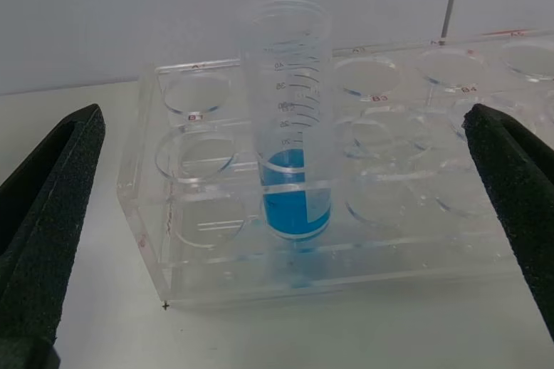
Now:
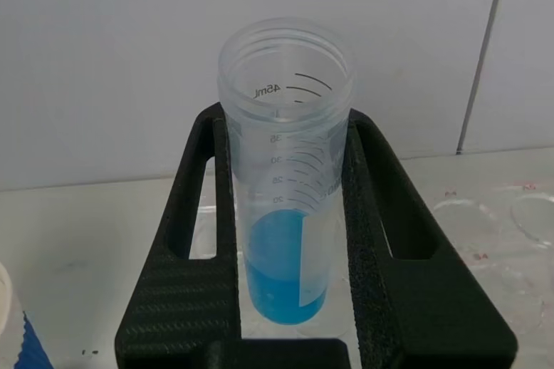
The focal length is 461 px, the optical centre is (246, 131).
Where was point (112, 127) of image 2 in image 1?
[79, 19]
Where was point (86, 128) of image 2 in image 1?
[51, 20]
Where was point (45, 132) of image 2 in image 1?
[6, 26]
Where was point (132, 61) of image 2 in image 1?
out of view
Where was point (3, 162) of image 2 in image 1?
out of view
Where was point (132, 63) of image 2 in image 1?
out of view
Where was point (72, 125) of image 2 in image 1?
[35, 17]
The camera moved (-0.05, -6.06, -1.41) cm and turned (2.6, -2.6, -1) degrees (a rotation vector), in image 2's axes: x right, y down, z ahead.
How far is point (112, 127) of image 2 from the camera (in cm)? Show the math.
Same point in image 1: (79, 19)
Lens distortion: small
Without the rotation = (79, 19) rotated by (-2.6, 2.6, 1) degrees = (106, 40)
Shift in y = 40 - 127 = -87 px
Pixels from centre = 40 - 131 = -91 px
Depth = (focal length × move down - pixels from centre × move ahead) / shift = (461 × (-6.06) - (-91) × (-1.41)) / (-87) = (-2793.66 - 128.31) / (-87) = -2921.97 / (-87) = 33.6 cm
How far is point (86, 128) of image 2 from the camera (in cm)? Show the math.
Same point in image 1: (51, 20)
Lens distortion: small
Without the rotation = (51, 20) rotated by (-2.6, 2.6, 1) degrees = (79, 41)
Shift in y = 41 - 128 = -87 px
Pixels from centre = 41 - 131 = -90 px
Depth = (focal length × move down - pixels from centre × move ahead) / shift = (461 × (-6.06) - (-90) × (-1.41)) / (-87) = (-2793.66 - 126.9) / (-87) = -2920.56 / (-87) = 33.6 cm
